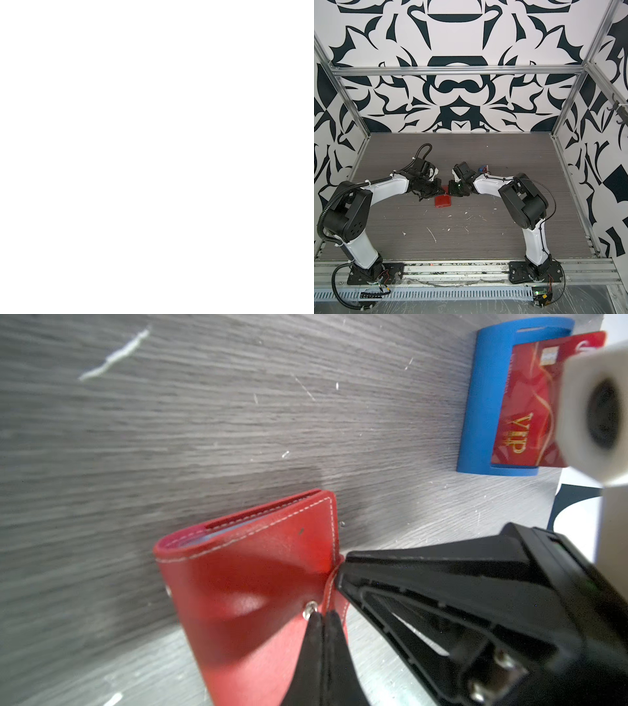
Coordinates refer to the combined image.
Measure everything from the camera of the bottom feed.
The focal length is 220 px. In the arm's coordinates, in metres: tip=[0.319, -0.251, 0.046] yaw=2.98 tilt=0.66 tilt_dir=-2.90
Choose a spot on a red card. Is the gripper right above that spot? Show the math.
Red card: pixel (524, 415)
Where the gripper would land: (286, 595)
Error right in the picture ≈ 0.185 m
Error up in the picture ≈ 0.095 m
Picture right, in the arm's axes = (cos(yaw), sin(yaw)) = (cos(2.98), sin(2.98)) = (-0.987, 0.161)
Picture up, in the arm's axes = (-sin(yaw), cos(yaw)) = (-0.161, -0.987)
Move = error right · picture right + error up · picture up = 0.185 · (-0.987, 0.161) + 0.095 · (-0.161, -0.987) = (-0.198, -0.064) m
New position = tip + move = (0.319, -0.251) + (-0.198, -0.064) = (0.121, -0.315) m
Length of the move = √((-0.198)² + (-0.064)²) = 0.208 m
Lined up (within 0.02 m)? 0.208 ≥ 0.02, so no
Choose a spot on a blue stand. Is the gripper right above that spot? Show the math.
Blue stand: pixel (483, 399)
Where the gripper would land: (286, 595)
Error right in the picture ≈ 0.168 m
Error up in the picture ≈ 0.107 m
Picture right, in the arm's axes = (cos(yaw), sin(yaw)) = (cos(2.98), sin(2.98)) = (-0.987, 0.161)
Picture up, in the arm's axes = (-sin(yaw), cos(yaw)) = (-0.161, -0.987)
Move = error right · picture right + error up · picture up = 0.168 · (-0.987, 0.161) + 0.107 · (-0.161, -0.987) = (-0.183, -0.079) m
New position = tip + move = (0.319, -0.251) + (-0.183, -0.079) = (0.136, -0.330) m
Length of the move = √((-0.183)² + (-0.079)²) = 0.199 m
Lined up (within 0.02 m)? 0.199 ≥ 0.02, so no
